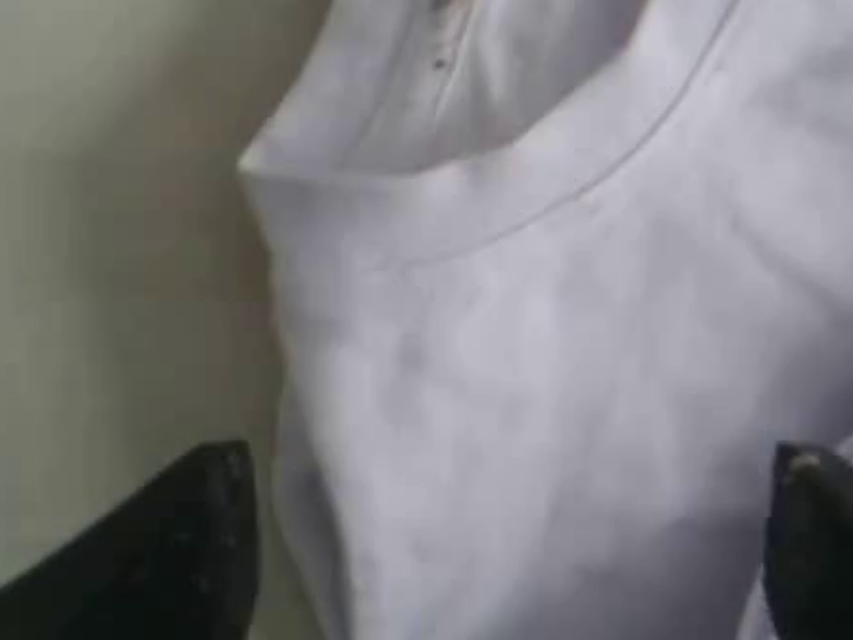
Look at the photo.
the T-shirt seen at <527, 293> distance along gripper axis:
7.6 cm
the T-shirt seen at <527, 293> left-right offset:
right by 0.2 cm
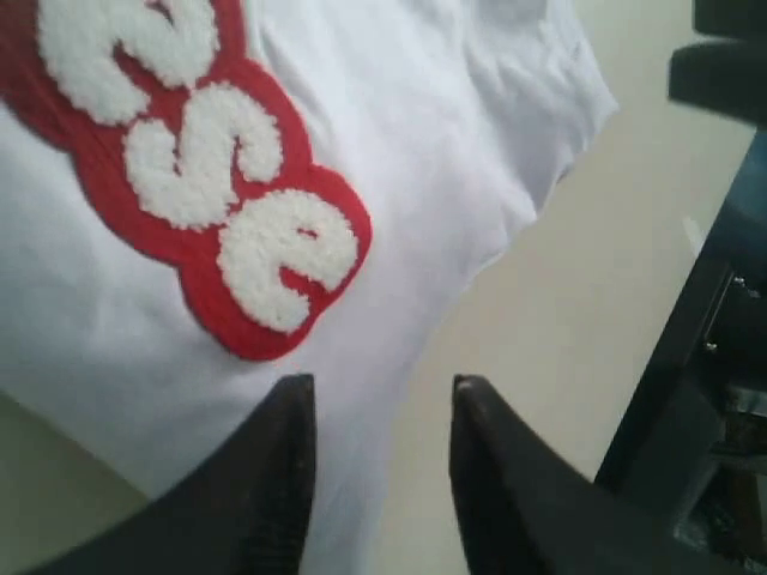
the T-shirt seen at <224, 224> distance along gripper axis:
5.8 cm
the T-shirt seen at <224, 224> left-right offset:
left by 4.6 cm
